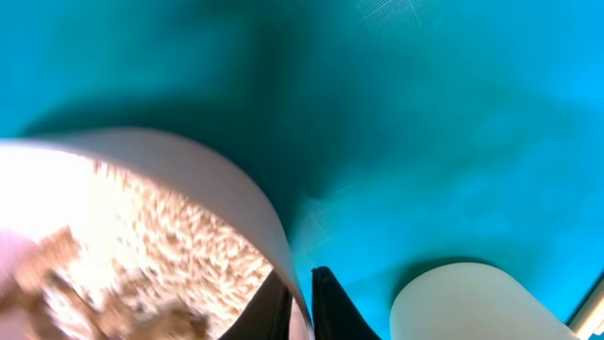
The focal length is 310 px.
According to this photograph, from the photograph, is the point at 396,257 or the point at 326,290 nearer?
the point at 326,290

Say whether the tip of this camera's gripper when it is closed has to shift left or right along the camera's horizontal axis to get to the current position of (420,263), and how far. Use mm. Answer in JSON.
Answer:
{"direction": "right", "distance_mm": 52}

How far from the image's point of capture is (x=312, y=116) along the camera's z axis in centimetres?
10.5

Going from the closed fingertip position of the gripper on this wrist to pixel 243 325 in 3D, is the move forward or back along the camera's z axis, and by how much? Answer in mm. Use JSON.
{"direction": "back", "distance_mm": 36}

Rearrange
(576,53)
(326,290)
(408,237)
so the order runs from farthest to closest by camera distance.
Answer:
(408,237)
(576,53)
(326,290)

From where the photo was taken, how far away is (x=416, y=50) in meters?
0.096

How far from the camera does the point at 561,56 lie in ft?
0.314

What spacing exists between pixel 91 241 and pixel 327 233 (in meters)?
0.087

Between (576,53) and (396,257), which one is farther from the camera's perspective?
(396,257)

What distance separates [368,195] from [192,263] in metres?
0.069

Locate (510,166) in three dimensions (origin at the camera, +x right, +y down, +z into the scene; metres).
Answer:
(0.076, -0.002, 0.112)

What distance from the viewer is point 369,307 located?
14.4 cm

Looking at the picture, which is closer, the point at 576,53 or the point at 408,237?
the point at 576,53

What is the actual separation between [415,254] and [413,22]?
9.0cm

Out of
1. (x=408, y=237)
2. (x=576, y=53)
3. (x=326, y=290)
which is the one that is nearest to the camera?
(x=326, y=290)

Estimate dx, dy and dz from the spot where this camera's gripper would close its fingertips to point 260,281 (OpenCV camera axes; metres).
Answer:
(-0.015, 0.007, 0.018)

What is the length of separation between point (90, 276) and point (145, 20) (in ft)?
0.305

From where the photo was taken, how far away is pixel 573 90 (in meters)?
0.100

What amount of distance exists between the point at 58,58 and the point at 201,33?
4.8cm

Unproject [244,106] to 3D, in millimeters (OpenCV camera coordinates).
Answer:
(-20, -22, 104)

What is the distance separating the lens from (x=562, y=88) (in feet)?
0.327

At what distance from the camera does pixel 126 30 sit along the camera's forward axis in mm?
94

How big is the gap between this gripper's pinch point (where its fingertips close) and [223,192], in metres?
0.037

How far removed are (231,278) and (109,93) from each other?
77 millimetres

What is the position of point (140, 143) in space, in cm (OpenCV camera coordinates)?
(-5.5, -0.9, 10.3)

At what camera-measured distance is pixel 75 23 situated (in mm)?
94

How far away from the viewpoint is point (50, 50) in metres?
0.097
